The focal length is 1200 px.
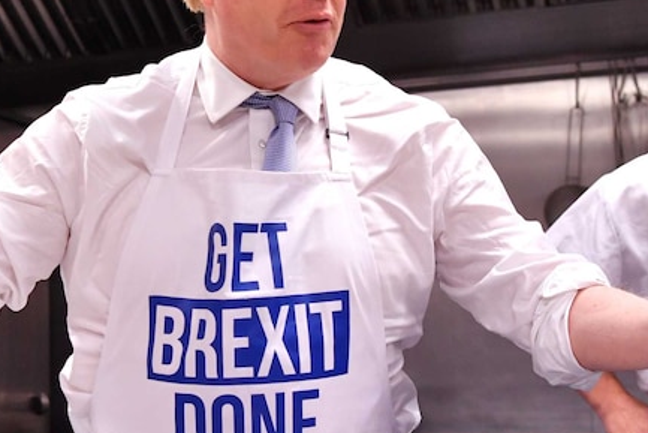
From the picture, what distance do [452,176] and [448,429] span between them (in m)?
1.81

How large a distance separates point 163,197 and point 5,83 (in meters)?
2.31

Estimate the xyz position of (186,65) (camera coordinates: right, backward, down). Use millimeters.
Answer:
(-211, -1838, -231)

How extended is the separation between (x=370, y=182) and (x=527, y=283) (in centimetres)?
27

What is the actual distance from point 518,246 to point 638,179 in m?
0.61

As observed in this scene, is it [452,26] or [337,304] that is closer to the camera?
[337,304]

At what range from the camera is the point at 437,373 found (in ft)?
11.7

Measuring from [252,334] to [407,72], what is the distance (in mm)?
2174

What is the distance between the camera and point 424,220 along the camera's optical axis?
1.82 m

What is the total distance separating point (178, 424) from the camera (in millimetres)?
1635

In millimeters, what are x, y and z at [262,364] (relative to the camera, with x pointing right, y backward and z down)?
(-83, -1618, 201)

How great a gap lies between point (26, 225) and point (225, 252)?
0.30m

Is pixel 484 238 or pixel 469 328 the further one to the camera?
pixel 469 328

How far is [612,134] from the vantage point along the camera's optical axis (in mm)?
3528

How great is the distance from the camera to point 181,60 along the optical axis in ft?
6.08

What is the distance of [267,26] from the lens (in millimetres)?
1694

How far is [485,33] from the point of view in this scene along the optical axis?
11.4 ft

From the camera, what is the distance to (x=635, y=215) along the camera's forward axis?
7.61ft

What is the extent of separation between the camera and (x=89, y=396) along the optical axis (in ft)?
5.69

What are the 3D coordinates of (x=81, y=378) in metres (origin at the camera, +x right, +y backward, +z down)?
(-0.36, -1.74, 0.24)

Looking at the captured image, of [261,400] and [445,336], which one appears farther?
[445,336]
